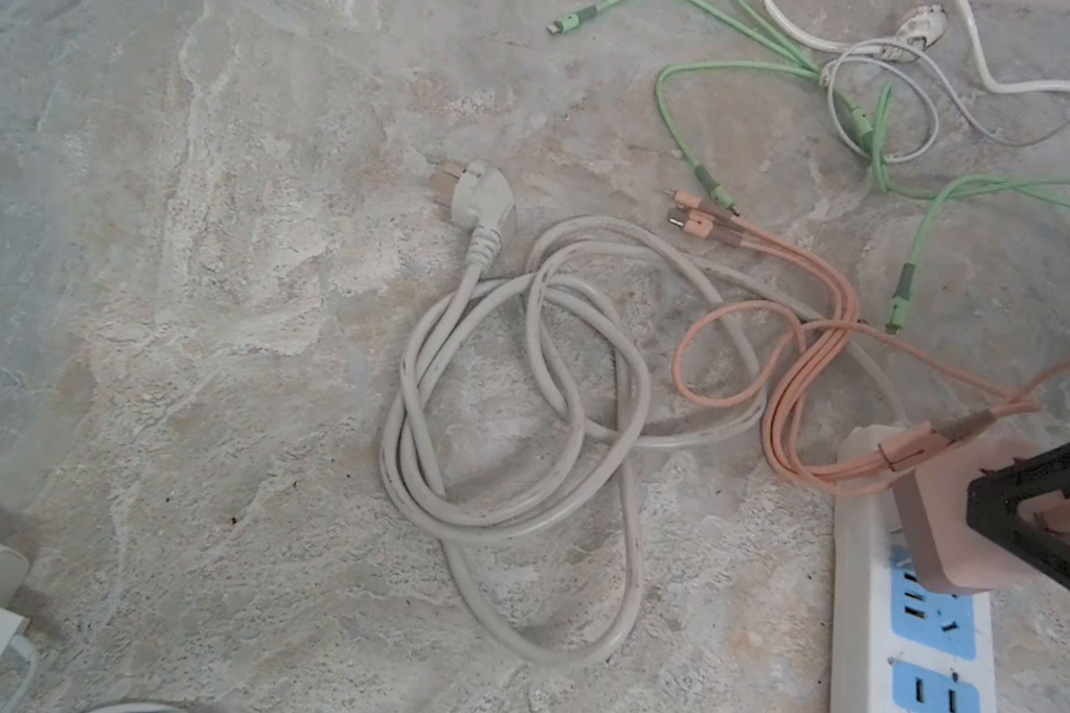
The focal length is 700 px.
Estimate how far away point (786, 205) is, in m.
0.388
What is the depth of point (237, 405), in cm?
28.6
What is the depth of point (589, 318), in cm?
32.7
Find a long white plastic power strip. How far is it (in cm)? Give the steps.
Pixel: (915, 652)
Opposite edges: (831, 697), (994, 686)
Apparent size = sqrt((994 - 831)^2 + (697 - 686)^2) = 163 px
Physical size: about 5.8 cm
Depth = focal length * physical size / apparent size = 700 * 5.8 / 163 = 24.9 cm
